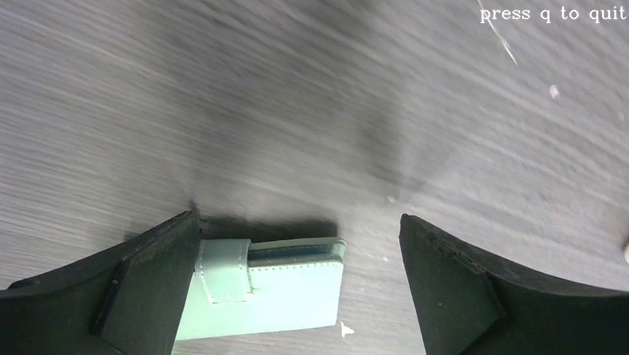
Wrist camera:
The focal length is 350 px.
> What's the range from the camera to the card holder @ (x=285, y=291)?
0.165 metres
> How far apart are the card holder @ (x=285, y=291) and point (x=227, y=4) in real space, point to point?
0.124 metres
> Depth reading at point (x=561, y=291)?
0.063 metres
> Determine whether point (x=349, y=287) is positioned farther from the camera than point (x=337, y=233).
Yep
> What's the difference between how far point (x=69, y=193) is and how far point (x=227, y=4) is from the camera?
0.038 metres
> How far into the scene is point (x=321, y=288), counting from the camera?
0.167 metres
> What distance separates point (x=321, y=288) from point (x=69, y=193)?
0.115 metres
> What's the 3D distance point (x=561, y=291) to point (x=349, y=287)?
0.149 metres
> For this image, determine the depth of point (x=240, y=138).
0.127 metres
